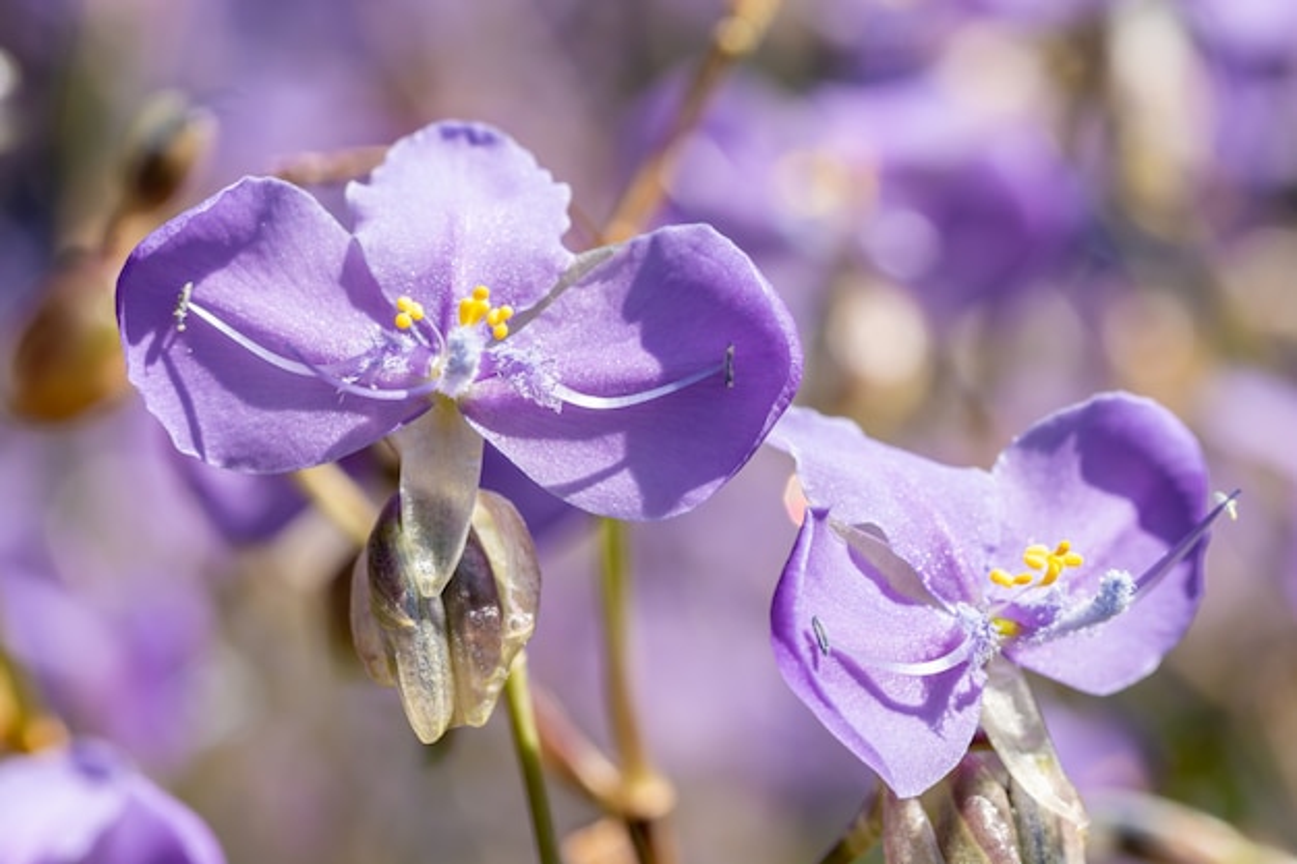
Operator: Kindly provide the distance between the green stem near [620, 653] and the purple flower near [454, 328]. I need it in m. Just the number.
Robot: 0.022
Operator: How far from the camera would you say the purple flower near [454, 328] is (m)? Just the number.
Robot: 0.098
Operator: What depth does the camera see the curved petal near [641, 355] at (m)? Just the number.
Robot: 0.097
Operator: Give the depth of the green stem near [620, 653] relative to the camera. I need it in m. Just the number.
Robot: 0.117
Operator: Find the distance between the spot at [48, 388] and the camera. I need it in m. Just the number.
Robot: 0.120
